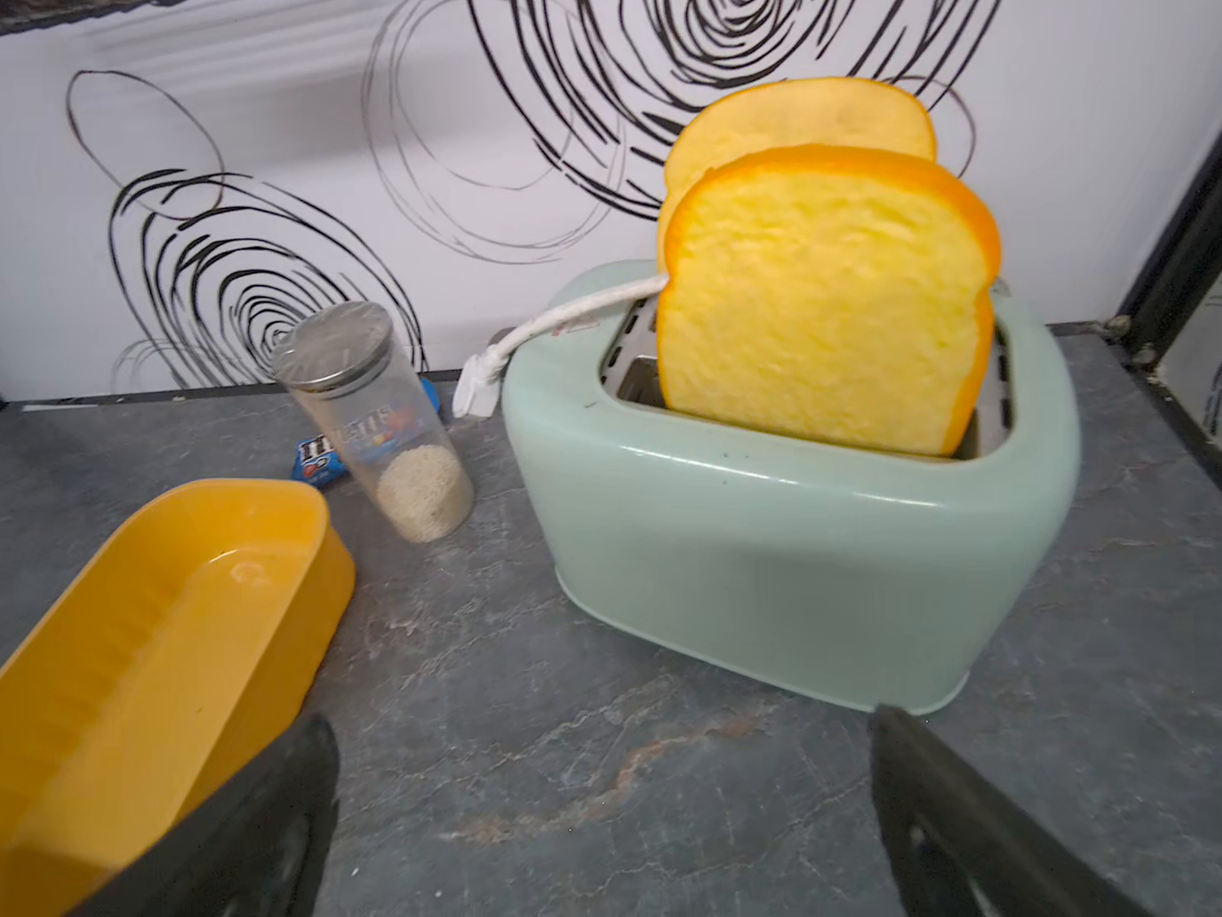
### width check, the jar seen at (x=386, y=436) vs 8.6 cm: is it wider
No.

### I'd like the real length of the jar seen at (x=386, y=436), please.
Looks like 16.1 cm.

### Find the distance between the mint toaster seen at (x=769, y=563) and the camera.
About 21.5 cm from the camera.

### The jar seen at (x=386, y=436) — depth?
33.0 cm or so.

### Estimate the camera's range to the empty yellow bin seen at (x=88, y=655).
34.6 cm or so.

